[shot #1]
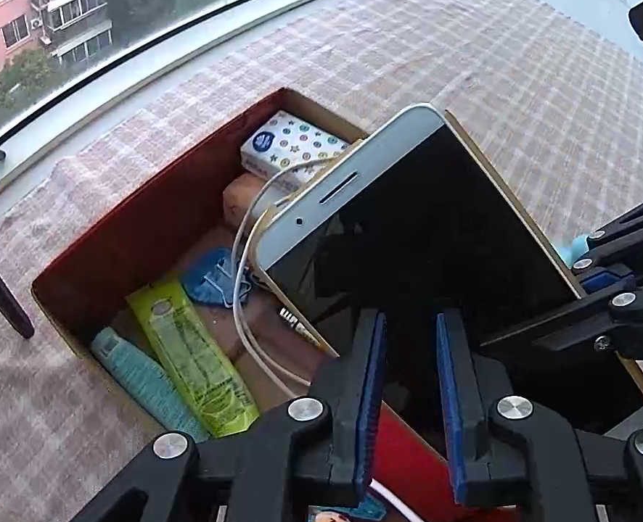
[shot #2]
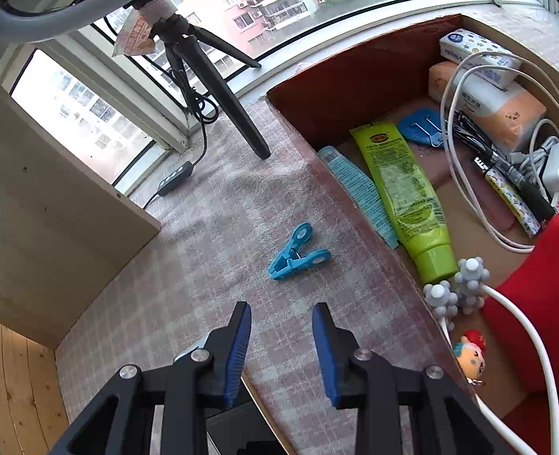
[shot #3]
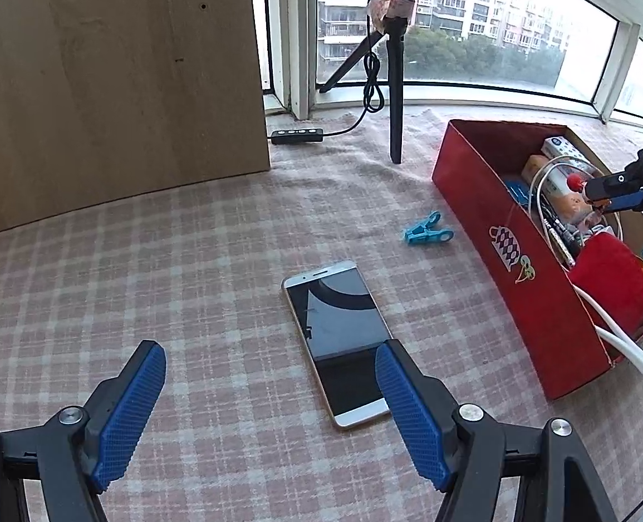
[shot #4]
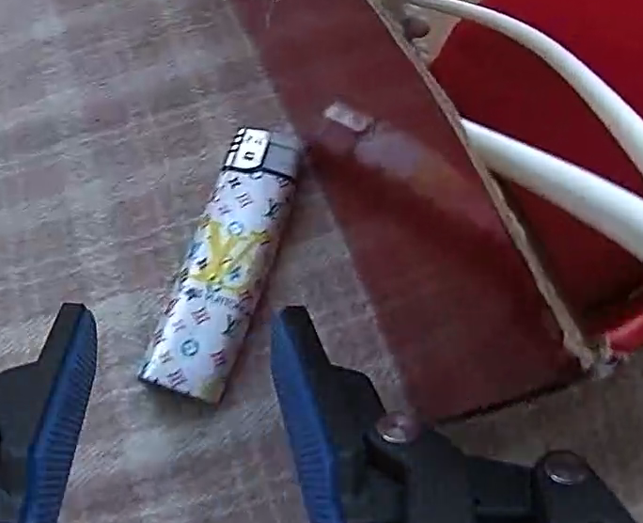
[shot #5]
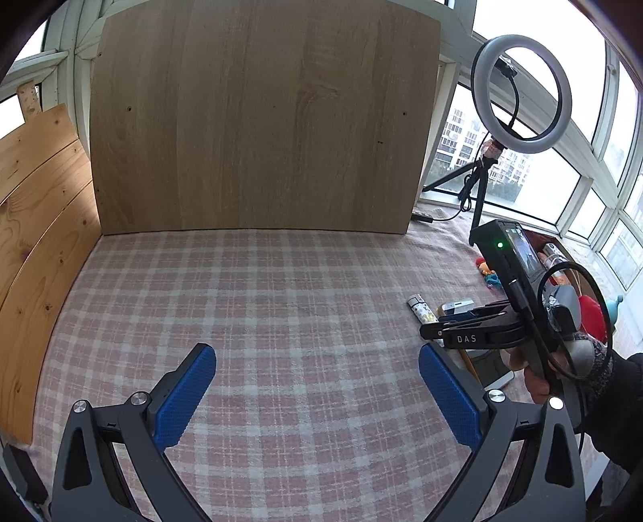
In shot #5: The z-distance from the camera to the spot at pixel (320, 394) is 0.21 metres.
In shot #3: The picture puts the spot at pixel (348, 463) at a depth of 0.22 metres.
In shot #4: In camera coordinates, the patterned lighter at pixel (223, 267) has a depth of 0.15 metres.
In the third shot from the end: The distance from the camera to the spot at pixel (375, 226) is 0.36 metres.
